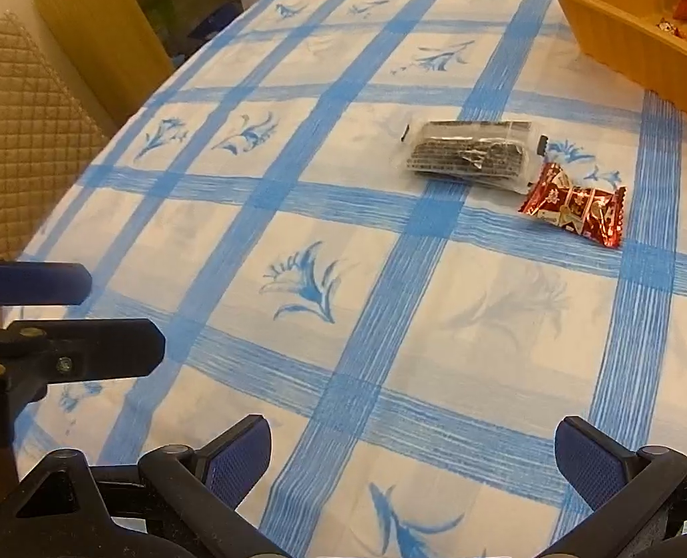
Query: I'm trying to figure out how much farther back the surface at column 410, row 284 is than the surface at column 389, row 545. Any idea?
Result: How much farther the surface at column 410, row 284 is than the surface at column 389, row 545 from the camera: 7.0 cm.
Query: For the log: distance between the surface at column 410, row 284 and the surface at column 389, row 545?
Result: Going straight from the surface at column 410, row 284 to the surface at column 389, row 545 covers 13.0 cm.
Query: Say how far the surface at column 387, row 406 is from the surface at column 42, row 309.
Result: The estimated distance from the surface at column 42, row 309 to the surface at column 387, row 406 is 31.1 cm.
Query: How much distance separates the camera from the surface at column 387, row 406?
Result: Along the camera's viewing axis, the surface at column 387, row 406 is 22.3 cm out.
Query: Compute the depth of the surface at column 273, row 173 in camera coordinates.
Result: The distance between the lens and the surface at column 273, row 173 is 34.9 cm.
